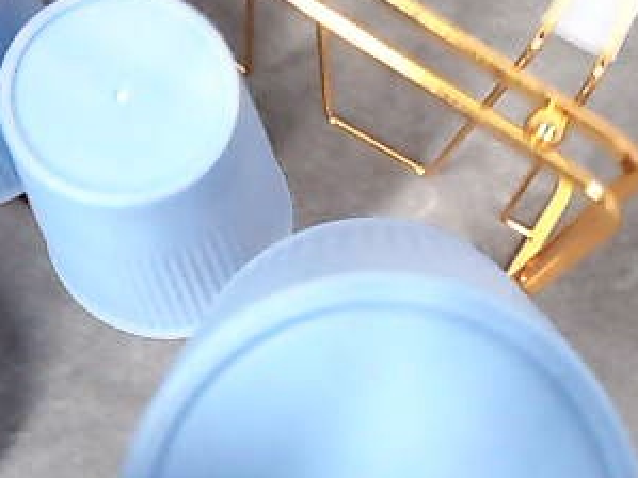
How far apart, point to point, are the spot at pixel 391,466 and the spot at pixel 77,453?
Options: 0.131 m | 0.285 m
Answer: 0.285 m
Tell me the distance between the camera and the spot at pixel 199,365.
Options: 0.393 m | 0.789 m | 0.097 m | 0.195 m
Answer: 0.097 m
Distance between the spot at pixel 180,45 and the spot at pixel 229,470 please
Options: 0.100 m | 0.155 m
Answer: 0.155 m
Which object has the greater depth, the spot at pixel 180,45 or the spot at pixel 391,466?
Options: the spot at pixel 391,466 | the spot at pixel 180,45
Answer: the spot at pixel 180,45
Quick check: how far is the spot at pixel 43,449 from the spot at pixel 444,167?
Options: 0.389 m | 0.185 m | 0.816 m
Answer: 0.185 m
Need to know the nearer one: the spot at pixel 229,470 or the spot at pixel 43,449.
Options: the spot at pixel 43,449 | the spot at pixel 229,470
Answer: the spot at pixel 229,470
Guess how far the spot at pixel 77,453 is from the lens.
Options: 1.274 m | 0.547 m | 0.835 m | 0.358 m
Answer: 0.358 m
Estimate the camera's range to the spot at pixel 444,167.
Options: 1.669 m | 0.377 m | 0.179 m | 0.794 m
Answer: 0.377 m
